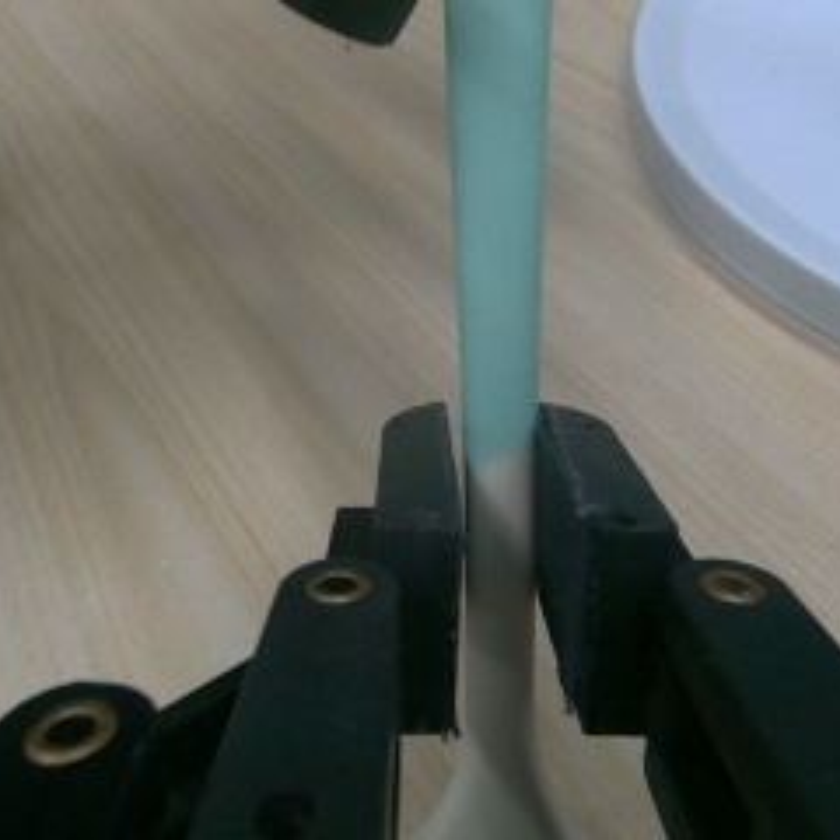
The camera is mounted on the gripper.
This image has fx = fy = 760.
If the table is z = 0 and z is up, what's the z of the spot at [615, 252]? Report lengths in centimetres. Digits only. 0.0
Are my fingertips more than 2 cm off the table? Yes
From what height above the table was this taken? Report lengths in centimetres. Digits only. 12.8
